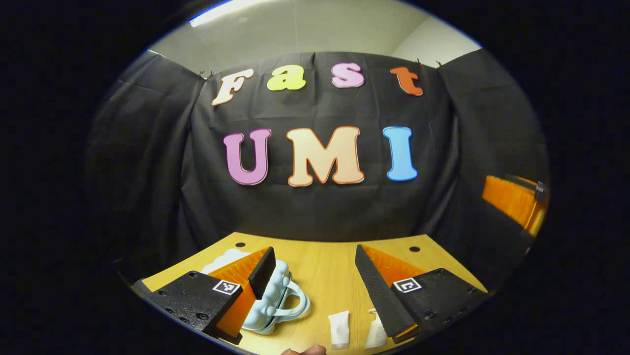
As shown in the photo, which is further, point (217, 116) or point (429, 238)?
point (217, 116)

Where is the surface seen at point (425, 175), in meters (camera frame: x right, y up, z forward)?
(0.567, 0.028, 0.661)

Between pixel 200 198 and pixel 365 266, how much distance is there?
1.02 metres

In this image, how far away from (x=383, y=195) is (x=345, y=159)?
265mm

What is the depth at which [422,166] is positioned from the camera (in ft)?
2.19

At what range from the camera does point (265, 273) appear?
0.370ft

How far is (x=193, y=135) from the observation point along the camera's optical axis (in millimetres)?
763

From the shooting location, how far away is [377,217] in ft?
2.33

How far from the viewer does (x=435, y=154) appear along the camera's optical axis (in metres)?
0.64

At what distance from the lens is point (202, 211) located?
807 mm

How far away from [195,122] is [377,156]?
3.718ft

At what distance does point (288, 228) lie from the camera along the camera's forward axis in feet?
2.51

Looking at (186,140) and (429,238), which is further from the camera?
(186,140)

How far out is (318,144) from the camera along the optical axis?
2.302ft

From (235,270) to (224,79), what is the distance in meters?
1.27

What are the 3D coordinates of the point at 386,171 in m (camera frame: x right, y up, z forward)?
(0.338, 0.046, 0.682)

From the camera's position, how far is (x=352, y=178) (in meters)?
0.69

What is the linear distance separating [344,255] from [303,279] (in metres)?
0.22

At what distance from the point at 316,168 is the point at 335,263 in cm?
46.4

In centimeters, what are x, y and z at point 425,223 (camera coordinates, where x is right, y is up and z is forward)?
(58.8, -25.7, 65.1)
